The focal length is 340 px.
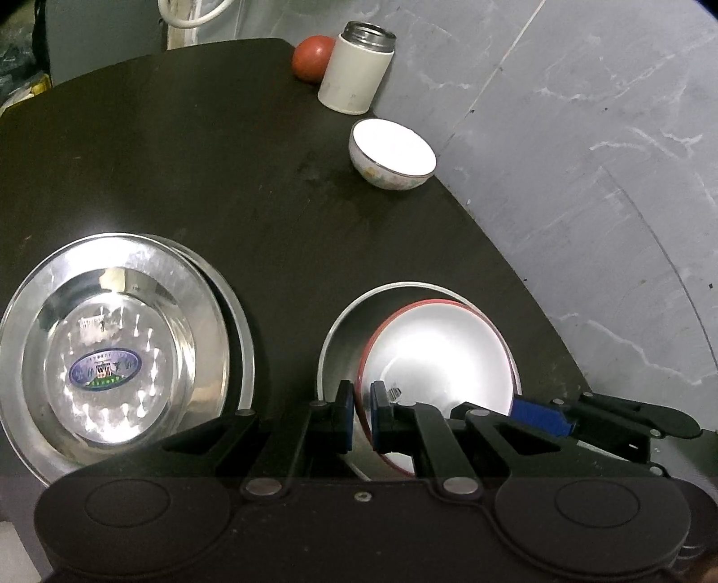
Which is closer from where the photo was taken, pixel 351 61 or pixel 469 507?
pixel 469 507

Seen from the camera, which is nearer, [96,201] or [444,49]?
[96,201]

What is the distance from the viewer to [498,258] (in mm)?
317

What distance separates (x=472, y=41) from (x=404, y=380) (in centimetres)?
31.1

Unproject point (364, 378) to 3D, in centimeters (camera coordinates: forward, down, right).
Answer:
(15.0, 3.2, 0.0)

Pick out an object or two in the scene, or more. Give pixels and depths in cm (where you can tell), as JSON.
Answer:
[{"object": "shallow steel dish", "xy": [341, 323]}, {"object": "small white bowl", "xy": [393, 155], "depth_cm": 28.2}, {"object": "white flask", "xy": [357, 67], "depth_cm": 29.4}, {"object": "tomato", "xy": [312, 52], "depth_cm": 31.4}]

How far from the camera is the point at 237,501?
0.168 feet

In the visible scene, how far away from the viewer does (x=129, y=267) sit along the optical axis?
0.545ft

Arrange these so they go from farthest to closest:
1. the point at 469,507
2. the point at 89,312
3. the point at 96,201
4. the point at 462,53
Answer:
the point at 462,53
the point at 96,201
the point at 89,312
the point at 469,507

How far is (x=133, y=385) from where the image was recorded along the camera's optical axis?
0.508ft

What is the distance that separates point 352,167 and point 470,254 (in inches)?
5.53

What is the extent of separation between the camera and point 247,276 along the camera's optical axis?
0.220m

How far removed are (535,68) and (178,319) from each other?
13.19 inches

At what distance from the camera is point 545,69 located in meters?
0.199

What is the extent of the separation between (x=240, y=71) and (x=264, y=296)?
13.29 inches

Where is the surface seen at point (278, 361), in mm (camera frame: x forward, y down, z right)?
(201, 33, -53)

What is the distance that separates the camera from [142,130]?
24.4 centimetres

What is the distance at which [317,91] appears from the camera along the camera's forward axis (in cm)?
35.5
